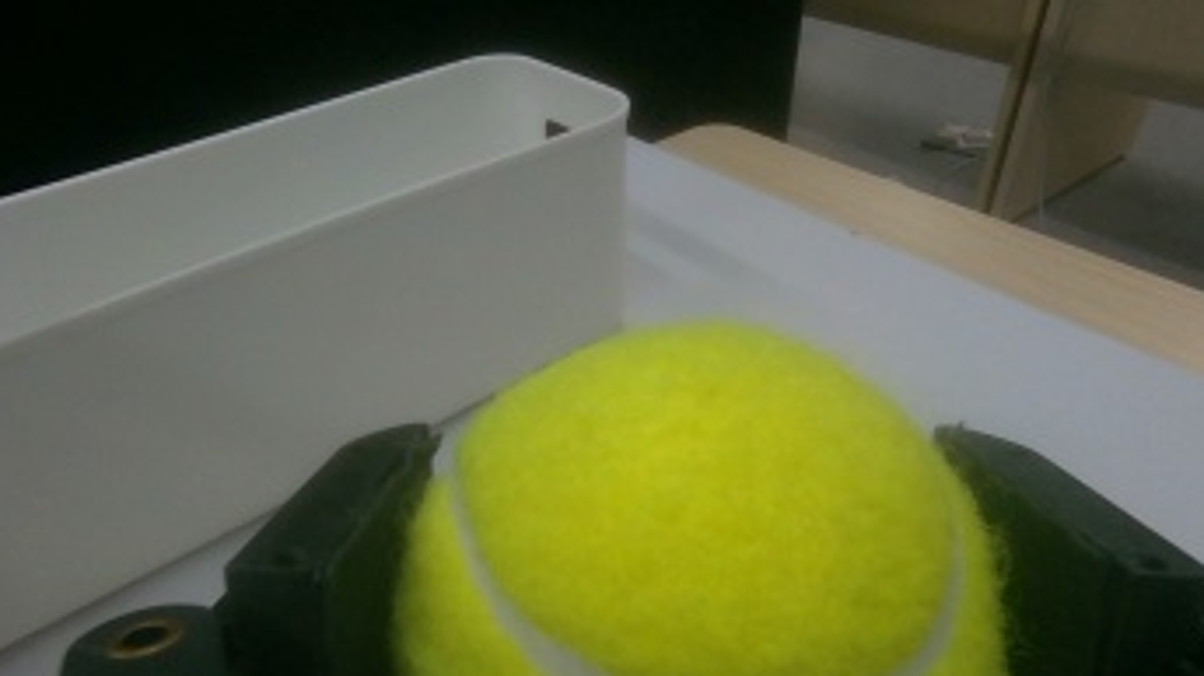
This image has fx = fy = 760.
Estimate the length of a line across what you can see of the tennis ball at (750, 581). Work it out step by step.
True span ~ 5.1 cm
Edge pixels: (400, 581), (995, 581)
Span in pixels = 995 - 400 = 595 px
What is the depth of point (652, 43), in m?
1.38
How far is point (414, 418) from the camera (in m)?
0.28
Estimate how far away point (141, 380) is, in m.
0.21
